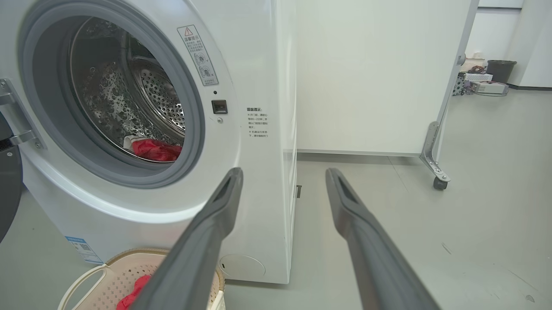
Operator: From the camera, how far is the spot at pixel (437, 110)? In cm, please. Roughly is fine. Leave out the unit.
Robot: 80
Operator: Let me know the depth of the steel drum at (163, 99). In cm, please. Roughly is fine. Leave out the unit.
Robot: 67
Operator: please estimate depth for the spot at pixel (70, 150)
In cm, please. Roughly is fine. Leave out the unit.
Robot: 38
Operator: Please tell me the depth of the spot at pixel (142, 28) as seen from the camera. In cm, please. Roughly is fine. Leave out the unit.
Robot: 26
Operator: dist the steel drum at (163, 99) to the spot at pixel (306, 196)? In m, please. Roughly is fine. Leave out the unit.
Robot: 0.60
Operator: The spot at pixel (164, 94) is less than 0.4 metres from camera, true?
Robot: no
